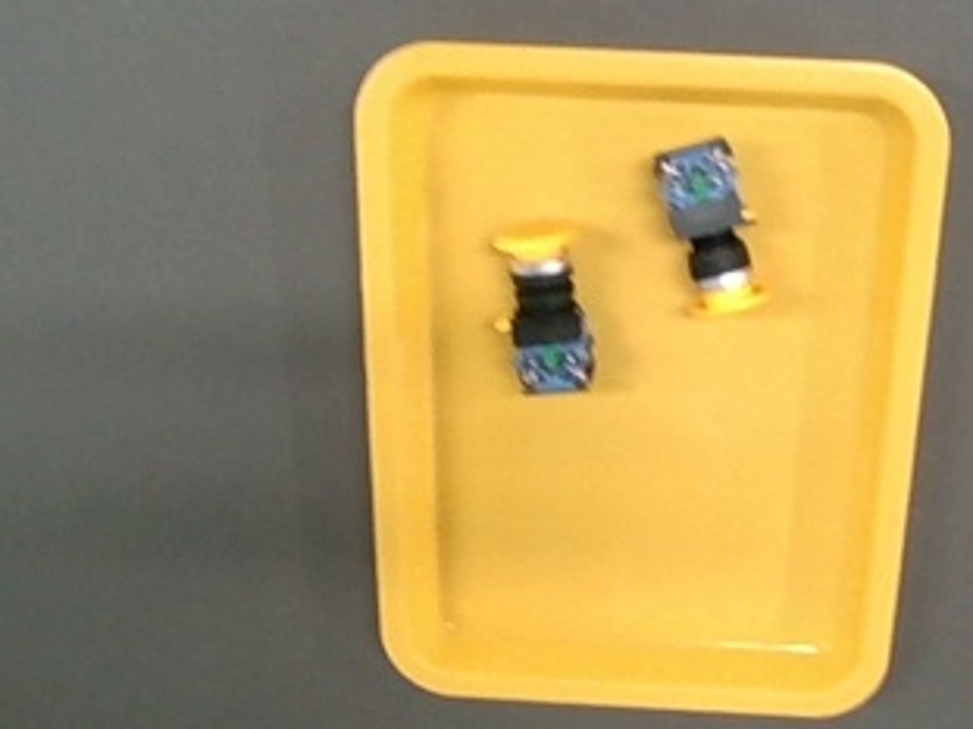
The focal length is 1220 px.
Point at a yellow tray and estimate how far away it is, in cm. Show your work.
Location: (652, 564)
Edge pixels: (623, 705), (656, 55)
Size in pixels = √((656 - 623)² + (705 - 55)²) = 651 px
Physical size ≈ 33.6 cm
Distance from the camera = focal length × physical size / size in pixels = 1220 × 33.6 / 651 = 63.0 cm
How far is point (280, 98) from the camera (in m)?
0.574
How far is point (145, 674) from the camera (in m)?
0.690
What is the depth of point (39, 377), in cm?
63.0
